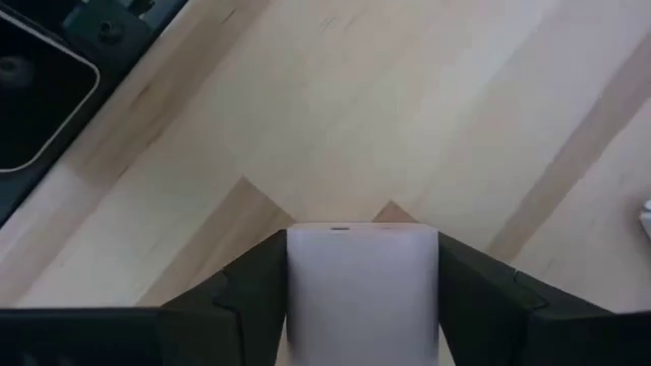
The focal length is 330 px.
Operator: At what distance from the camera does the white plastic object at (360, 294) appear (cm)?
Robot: 7.6
